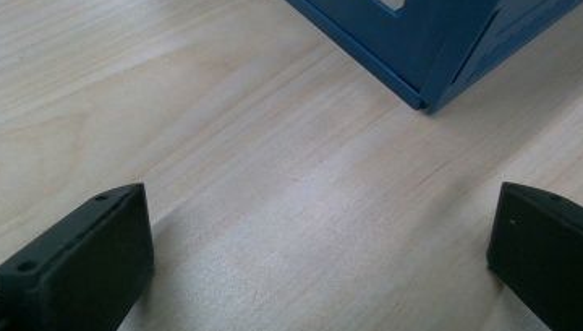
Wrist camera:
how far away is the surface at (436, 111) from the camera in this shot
5.0 in

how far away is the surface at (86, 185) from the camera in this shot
4.4 in

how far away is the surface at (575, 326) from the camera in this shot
2.6 in

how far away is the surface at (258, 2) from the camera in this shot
6.1 in

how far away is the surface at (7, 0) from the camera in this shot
6.0 in

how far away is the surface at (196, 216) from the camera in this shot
4.3 in

